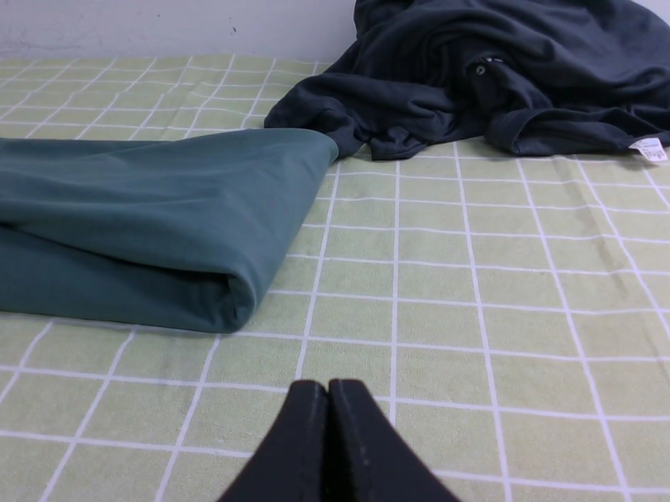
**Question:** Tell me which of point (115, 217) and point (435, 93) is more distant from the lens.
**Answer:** Point (435, 93).

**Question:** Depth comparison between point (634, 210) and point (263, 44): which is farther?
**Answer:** Point (263, 44).

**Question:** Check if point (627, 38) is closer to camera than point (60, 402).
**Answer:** No.

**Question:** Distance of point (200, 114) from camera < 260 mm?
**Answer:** No.

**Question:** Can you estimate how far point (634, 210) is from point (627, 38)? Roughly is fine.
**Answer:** 216 mm.

